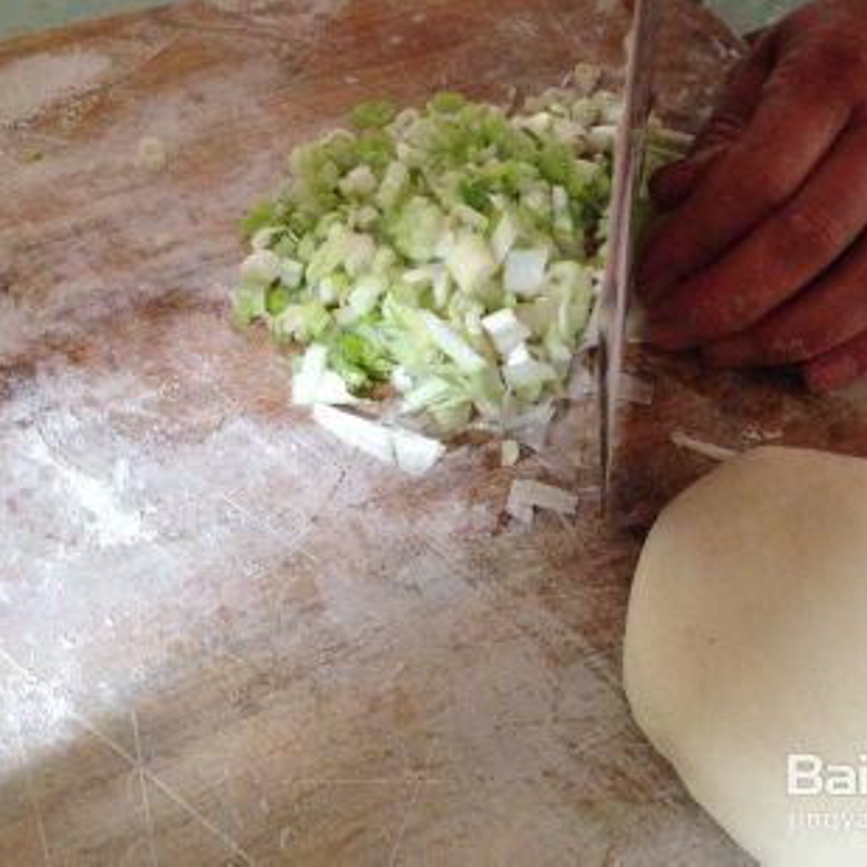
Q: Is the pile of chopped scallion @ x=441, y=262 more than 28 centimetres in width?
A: Nope
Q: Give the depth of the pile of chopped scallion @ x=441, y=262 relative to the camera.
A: 68.2 centimetres
